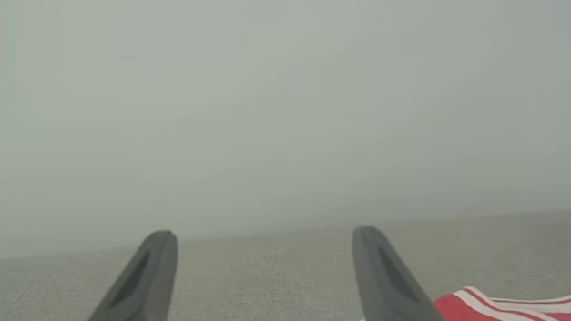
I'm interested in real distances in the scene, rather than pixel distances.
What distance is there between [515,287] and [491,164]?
373mm

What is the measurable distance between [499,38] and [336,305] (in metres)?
0.474

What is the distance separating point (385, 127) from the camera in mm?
637

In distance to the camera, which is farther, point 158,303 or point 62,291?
point 62,291

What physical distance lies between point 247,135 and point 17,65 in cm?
28.2

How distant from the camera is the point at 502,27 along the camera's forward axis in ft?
2.034

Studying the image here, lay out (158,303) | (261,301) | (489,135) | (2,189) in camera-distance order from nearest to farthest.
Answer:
(158,303)
(261,301)
(2,189)
(489,135)

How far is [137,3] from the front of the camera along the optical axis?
20.82 inches

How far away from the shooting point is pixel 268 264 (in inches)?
15.63

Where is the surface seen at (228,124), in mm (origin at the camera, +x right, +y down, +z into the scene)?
(-75, -47, 594)

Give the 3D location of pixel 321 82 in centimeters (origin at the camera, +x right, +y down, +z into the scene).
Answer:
(4.6, -10.1, 59.8)

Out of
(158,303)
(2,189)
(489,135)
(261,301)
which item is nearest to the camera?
(158,303)

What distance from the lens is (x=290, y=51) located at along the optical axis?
0.579 m

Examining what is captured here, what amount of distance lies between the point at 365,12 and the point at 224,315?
1.380ft

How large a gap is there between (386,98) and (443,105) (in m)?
0.089

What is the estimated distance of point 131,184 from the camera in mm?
597

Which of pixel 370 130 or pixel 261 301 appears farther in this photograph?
pixel 370 130

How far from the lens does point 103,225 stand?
0.609 m

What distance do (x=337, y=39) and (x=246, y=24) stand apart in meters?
0.116

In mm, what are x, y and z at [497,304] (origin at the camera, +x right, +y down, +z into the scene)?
(157, 106, 318)

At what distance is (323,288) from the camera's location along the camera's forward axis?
356 millimetres

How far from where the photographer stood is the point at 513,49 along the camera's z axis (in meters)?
0.634

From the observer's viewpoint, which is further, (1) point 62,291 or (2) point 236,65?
(2) point 236,65
